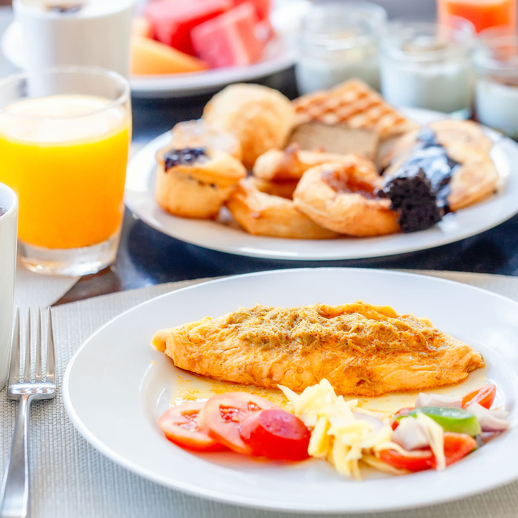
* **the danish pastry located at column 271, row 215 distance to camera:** 70.3 cm
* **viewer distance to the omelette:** 56.8 cm
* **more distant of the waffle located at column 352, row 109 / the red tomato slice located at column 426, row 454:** the waffle
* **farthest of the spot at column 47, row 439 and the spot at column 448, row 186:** the spot at column 448, row 186
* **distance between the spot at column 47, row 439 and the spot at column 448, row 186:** 32.2 cm
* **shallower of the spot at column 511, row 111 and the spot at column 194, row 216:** the spot at column 194, row 216
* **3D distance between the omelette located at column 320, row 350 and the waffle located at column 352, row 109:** 35.6 cm
